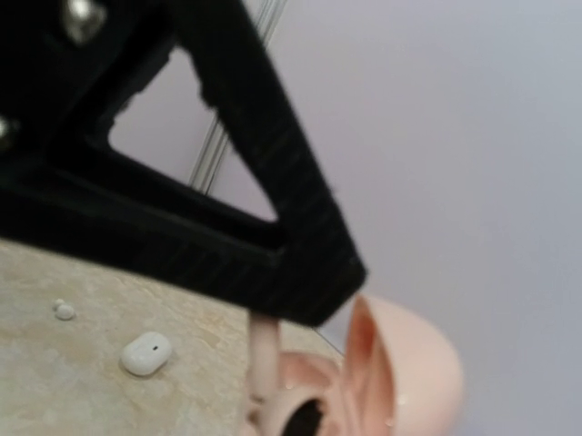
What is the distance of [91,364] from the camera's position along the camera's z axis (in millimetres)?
442

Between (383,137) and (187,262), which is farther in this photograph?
(383,137)

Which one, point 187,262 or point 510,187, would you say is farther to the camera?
point 510,187

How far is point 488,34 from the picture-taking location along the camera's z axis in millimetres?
592

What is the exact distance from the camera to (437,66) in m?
0.641

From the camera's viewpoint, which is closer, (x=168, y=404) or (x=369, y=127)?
(x=168, y=404)

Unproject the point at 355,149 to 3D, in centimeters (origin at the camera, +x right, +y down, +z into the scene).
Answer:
(10.9, -10.9, 72.8)

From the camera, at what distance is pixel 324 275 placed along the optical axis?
0.079m

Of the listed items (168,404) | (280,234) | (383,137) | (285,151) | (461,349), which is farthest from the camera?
(383,137)

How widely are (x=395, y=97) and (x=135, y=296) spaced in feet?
1.551

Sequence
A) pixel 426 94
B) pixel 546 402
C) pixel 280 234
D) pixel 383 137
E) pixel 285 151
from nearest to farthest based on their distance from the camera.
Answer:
pixel 285 151, pixel 280 234, pixel 546 402, pixel 426 94, pixel 383 137

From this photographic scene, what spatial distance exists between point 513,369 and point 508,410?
0.184 feet

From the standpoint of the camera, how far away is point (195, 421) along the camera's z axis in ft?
1.430

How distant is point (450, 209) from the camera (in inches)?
24.48

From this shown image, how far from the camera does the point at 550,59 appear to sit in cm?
53.6

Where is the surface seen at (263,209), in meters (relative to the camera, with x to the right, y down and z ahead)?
(-0.042, -0.017, 0.855)

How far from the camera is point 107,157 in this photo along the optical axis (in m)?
0.099

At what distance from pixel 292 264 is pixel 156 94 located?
783 mm

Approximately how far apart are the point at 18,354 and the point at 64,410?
0.080 metres

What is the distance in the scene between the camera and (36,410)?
1.181 ft

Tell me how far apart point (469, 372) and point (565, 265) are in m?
0.192

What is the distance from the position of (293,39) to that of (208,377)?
60.9 cm

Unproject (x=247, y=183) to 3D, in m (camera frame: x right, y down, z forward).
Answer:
(-0.074, -0.066, 0.885)
